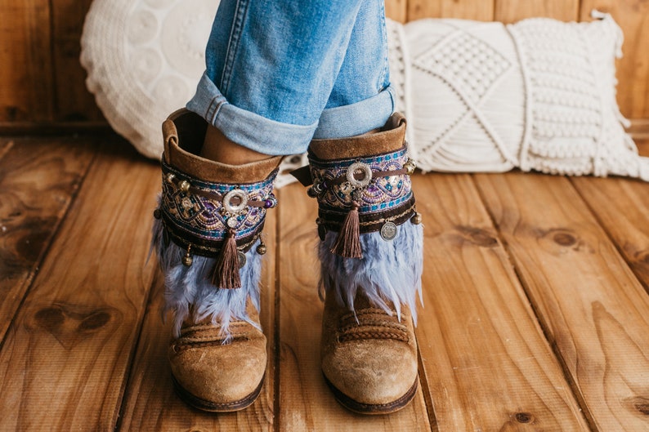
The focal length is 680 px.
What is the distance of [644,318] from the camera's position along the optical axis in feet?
3.04

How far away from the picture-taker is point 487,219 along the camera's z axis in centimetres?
118

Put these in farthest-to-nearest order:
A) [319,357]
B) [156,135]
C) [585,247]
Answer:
[156,135], [585,247], [319,357]

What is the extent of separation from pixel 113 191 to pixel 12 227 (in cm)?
19

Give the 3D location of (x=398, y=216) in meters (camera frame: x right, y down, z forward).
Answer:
(0.09, 0.00, 0.79)

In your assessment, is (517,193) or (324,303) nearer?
(324,303)

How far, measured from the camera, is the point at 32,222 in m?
1.12

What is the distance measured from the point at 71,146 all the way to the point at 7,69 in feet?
0.69

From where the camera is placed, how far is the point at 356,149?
2.46 ft

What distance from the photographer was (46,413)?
74 cm

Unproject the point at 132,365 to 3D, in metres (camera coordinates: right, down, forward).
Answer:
(-0.23, 0.18, 0.82)

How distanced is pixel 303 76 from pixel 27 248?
2.05 ft

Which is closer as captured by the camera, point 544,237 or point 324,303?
point 324,303

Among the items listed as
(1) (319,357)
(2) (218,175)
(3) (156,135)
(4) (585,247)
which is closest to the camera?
(2) (218,175)

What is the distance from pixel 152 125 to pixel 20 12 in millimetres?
404

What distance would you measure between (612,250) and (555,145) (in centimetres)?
29

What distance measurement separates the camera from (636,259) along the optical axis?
1.07 meters

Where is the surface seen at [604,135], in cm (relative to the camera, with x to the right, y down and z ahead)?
(54, -15, 131)

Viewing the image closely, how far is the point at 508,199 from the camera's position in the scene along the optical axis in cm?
125

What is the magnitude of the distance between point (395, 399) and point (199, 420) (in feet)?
0.70

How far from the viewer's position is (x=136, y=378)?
798mm

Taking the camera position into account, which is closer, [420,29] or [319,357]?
[319,357]

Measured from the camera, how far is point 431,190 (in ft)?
4.20
